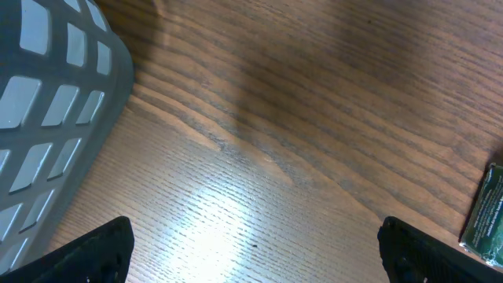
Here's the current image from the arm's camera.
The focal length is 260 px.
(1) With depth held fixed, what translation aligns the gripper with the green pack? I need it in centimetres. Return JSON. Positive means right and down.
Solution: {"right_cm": 15.6, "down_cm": 6.0}
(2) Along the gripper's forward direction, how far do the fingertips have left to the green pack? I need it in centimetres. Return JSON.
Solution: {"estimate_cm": 5.6}
